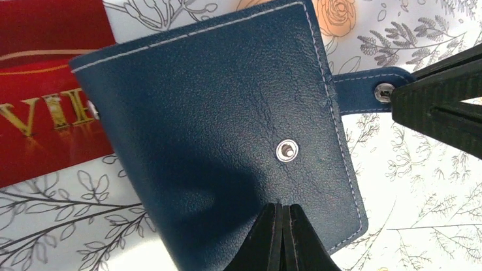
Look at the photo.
[INFO] remaining fingertip advance to the wallet: 0.8 cm
[INFO] tool-frame planar TCP move to the little silver snap at pixel (287, 147): Right 0.1 cm, up 2.0 cm
[INFO] the wallet up/down offset (gripper frame): Up 4.1 cm
[INFO] in-plane offset from the tool axis to the red card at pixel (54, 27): Left 7.4 cm, up 5.9 cm
[INFO] the little silver snap at pixel (287, 147) camera distance: 9.9 cm
[INFO] the wallet left/right of gripper: Left
